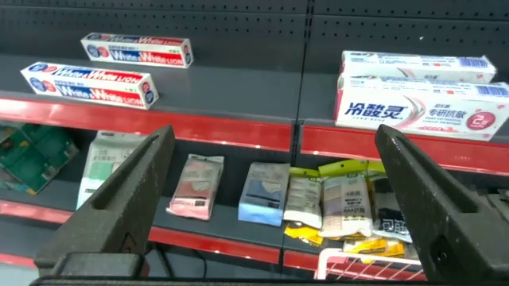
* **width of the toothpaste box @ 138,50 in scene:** 5.1 cm
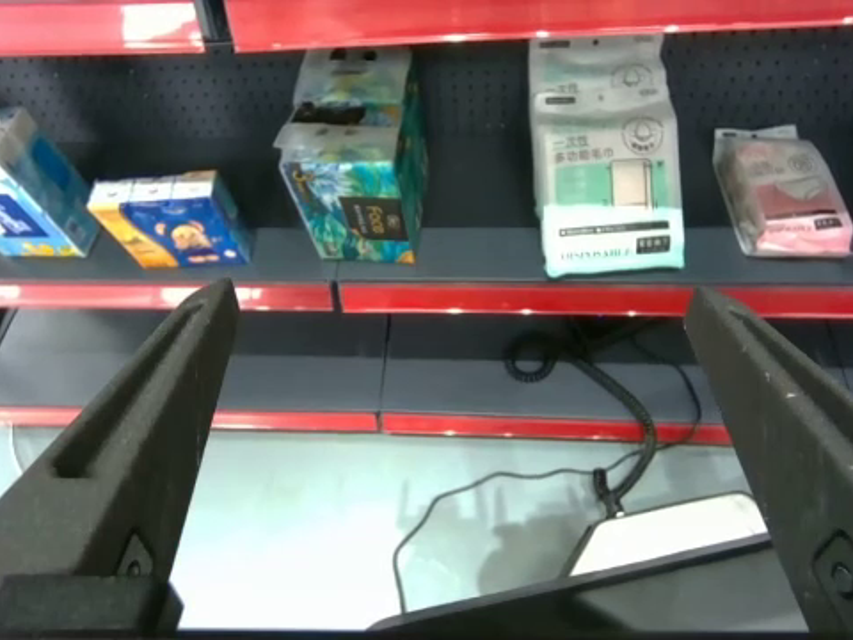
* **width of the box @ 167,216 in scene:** 16.3 cm
